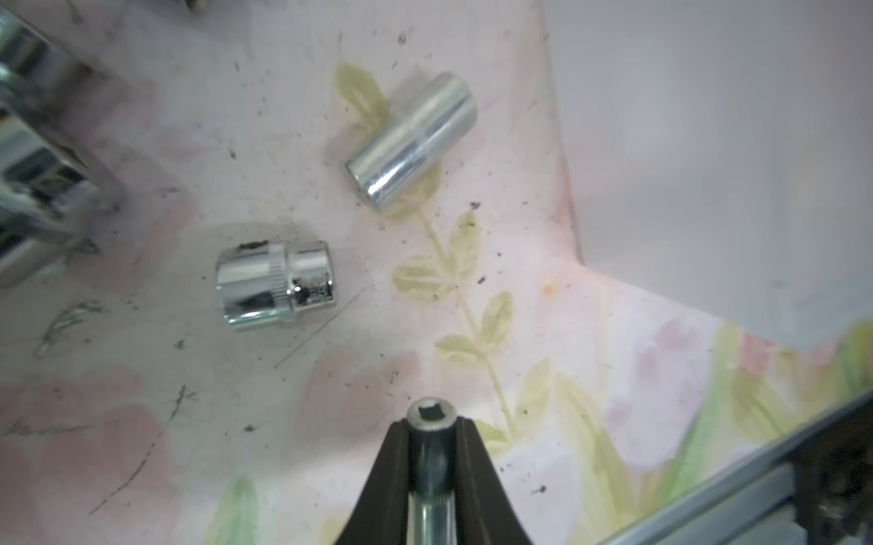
The maximum extent of the shiny steel socket seen at (438, 118) is roughly 5.1 cm.
The shiny steel socket seen at (438, 118) lies at roughly 10.3 cm from the camera.
